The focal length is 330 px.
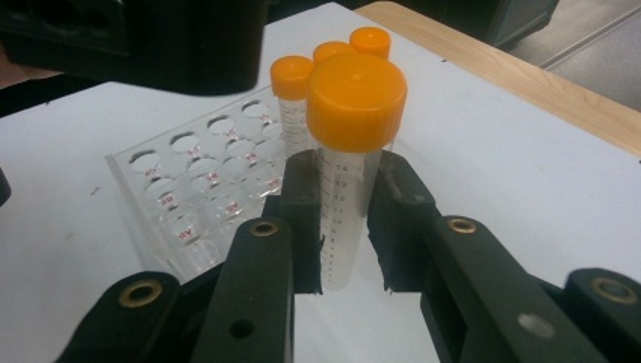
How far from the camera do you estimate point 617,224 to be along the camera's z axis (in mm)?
229

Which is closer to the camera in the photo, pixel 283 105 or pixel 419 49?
pixel 283 105

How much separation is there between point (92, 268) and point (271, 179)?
144 mm

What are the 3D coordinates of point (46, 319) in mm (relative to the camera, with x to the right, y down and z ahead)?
(-164, 83, 195)

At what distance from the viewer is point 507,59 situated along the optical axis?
40.2 centimetres

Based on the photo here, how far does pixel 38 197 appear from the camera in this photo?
0.25 meters

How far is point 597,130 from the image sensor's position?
31.8cm

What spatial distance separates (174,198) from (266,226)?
0.368 feet

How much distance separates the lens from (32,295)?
20.5 cm

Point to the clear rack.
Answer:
(192, 198)

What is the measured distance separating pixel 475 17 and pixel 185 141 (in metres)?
1.42

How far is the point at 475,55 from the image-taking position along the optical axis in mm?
410

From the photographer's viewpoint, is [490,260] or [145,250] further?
[145,250]

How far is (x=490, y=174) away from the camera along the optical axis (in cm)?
26.0

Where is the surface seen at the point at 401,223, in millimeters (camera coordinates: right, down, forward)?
(19, 10, 77)

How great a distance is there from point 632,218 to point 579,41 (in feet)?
6.60

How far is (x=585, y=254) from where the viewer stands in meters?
0.21

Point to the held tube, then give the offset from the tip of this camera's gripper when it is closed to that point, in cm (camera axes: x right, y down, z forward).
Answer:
(340, 220), offset (-0.3, 0.4, -2.0)

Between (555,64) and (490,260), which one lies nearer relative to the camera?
(490,260)
